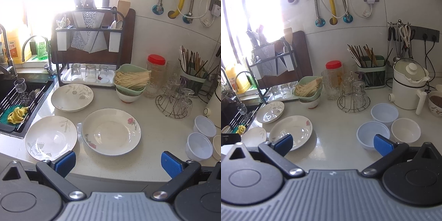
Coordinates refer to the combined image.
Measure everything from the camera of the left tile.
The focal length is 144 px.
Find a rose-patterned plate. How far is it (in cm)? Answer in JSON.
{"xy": [111, 132], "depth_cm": 51.4}
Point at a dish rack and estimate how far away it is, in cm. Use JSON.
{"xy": [88, 57], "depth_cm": 64.8}
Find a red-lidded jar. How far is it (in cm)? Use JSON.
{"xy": [156, 76], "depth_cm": 58.9}
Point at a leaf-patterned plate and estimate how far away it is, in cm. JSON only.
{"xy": [51, 138], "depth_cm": 46.6}
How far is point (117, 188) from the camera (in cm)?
43.5
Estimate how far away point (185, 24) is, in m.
0.55
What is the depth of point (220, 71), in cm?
63.4
